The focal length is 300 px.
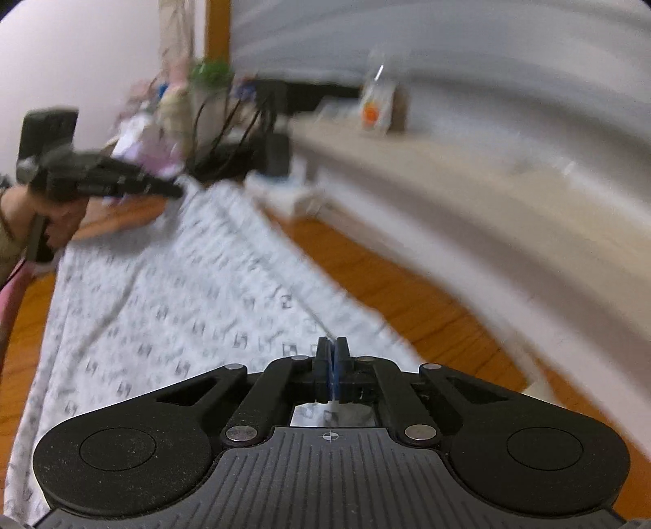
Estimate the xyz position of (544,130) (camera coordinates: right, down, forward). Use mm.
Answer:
(201, -138, 211)

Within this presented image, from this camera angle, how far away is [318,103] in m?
0.347

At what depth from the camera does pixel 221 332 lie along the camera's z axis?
7.71 inches

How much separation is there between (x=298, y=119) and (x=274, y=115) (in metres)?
0.044

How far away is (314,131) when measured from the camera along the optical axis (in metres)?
0.330

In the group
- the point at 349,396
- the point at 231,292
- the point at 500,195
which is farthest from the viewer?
the point at 231,292

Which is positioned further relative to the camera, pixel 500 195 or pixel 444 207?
pixel 444 207

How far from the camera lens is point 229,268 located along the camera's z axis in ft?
0.813

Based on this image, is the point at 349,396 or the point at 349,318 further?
the point at 349,318

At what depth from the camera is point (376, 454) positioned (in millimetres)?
51

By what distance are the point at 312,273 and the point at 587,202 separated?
25.5 centimetres

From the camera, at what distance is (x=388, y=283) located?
10.34 inches

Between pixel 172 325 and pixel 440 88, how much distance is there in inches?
14.24

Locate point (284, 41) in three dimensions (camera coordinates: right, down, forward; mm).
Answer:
(-102, -501, 503)

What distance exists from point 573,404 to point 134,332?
1.081ft

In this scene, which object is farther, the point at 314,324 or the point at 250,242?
the point at 250,242

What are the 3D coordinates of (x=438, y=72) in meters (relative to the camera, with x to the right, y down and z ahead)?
(0.120, -0.228, 0.271)

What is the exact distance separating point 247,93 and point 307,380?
0.574m

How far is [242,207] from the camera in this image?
1.040 feet

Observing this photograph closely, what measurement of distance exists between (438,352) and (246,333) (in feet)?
0.436

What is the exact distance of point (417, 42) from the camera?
0.898 ft

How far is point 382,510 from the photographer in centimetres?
3.7

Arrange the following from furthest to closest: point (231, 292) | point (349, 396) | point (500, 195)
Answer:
point (231, 292), point (500, 195), point (349, 396)
